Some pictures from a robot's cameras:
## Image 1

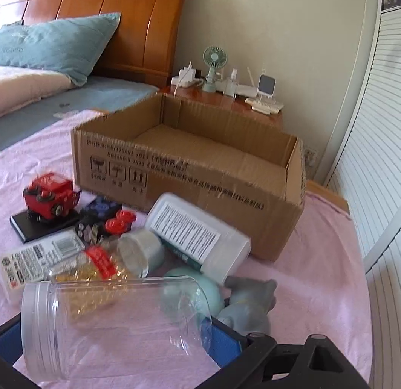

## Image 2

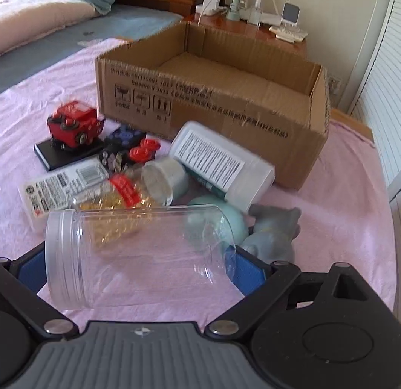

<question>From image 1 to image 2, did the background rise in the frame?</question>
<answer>yes</answer>
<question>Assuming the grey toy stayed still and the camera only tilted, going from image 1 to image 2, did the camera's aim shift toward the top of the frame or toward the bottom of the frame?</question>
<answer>toward the bottom of the frame</answer>
